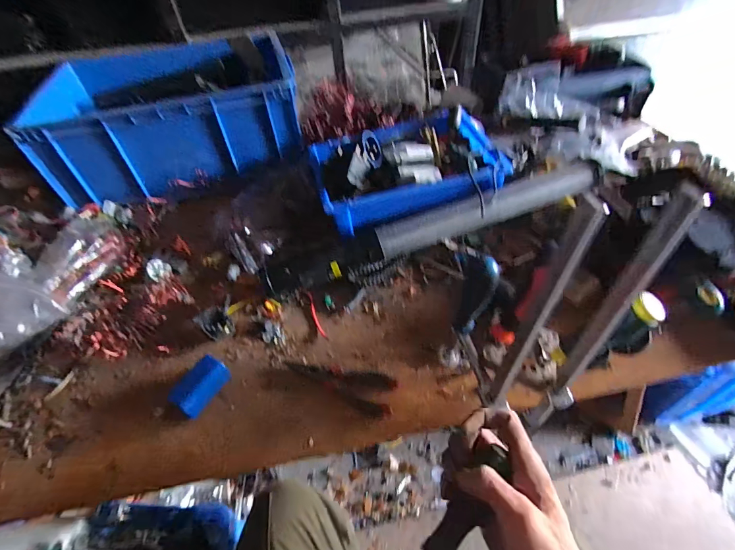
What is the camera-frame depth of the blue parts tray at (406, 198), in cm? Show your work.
Edge pixels: (322, 206), (506, 157)
Real span parallel to the image plane ≈ 32.7 cm
Span in the image = sqrt((506 - 322)^2 + (206 - 157)^2) = 190 px
Focal length ≈ 370 px
Distance = focal length * real span / span in the image = 370 * 32.7 / 190 = 63.7 cm
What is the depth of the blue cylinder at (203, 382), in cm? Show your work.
Edge pixels: (222, 361), (178, 410)
Real span parallel to the image plane ≈ 8.2 cm
Span in the image = sqrt((222 - 178)^2 + (410 - 361)^2) = 66 px
Distance = focal length * real span / span in the image = 370 * 8.2 / 66 = 46.0 cm
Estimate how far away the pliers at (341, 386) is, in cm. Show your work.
Edge pixels: (284, 362), (396, 388)
Real span parallel to the image plane ≈ 14.5 cm
Span in the image = sqrt((396 - 284)^2 + (388 - 362)^2) = 115 px
Distance = focal length * real span / span in the image = 370 * 14.5 / 115 = 46.7 cm
